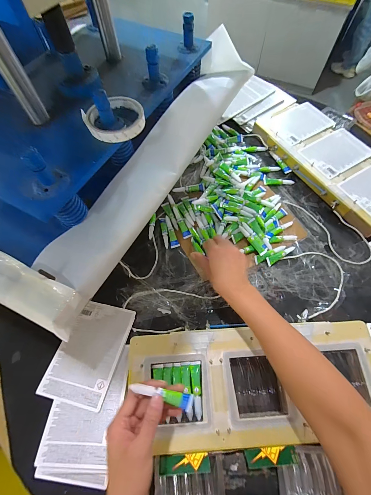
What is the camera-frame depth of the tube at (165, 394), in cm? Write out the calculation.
Opposite edges: (128, 389), (192, 403)
Actual size across the line of sight: about 8.3 cm
Apparent size = sqrt((192 - 128)^2 + (403 - 389)^2) = 66 px
Focal length: about 230 px
Depth = focal length * actual size / apparent size = 230 * 8.3 / 66 = 28.9 cm
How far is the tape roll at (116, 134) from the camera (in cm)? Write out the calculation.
Opposite edges: (82, 118), (145, 118)
Actual size across the line of sight: about 10.0 cm
Apparent size = 145 - 82 = 63 px
Depth = focal length * actual size / apparent size = 230 * 10.0 / 63 = 36.5 cm
